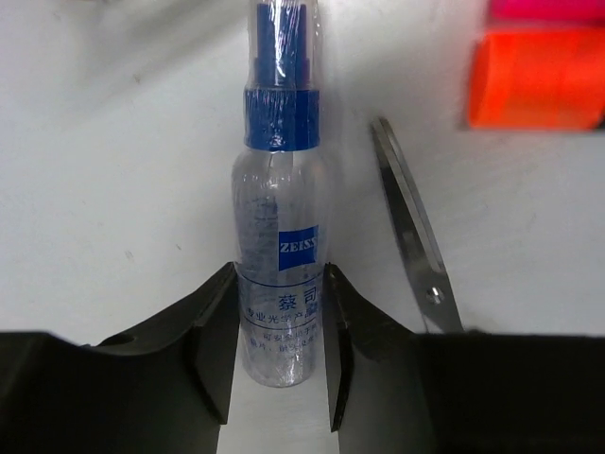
What is the distance between the camera and point (x=555, y=161) in cm? Just the number.
Answer: 12.1
Say the depth of point (x=226, y=227). Give it in cm. Just the number.
Answer: 15.0
Let me know the depth of point (x=334, y=22). Give it in cm. Just the number.
Answer: 11.2
How much is the distance from point (x=257, y=229) to point (x=288, y=336) in cm? Just the number.
Answer: 4.1
Depth reading at point (x=223, y=72) in cm? Just the number.
Answer: 12.3
What depth would a depth sensor at the camera report for point (x=257, y=229) in cm? Just the number.
Answer: 11.6
Looking at this photo, what's the depth of point (x=388, y=192) in cm? Just the number.
Answer: 13.3
distance from camera to point (x=288, y=336) in cm? Just the number.
Answer: 13.1
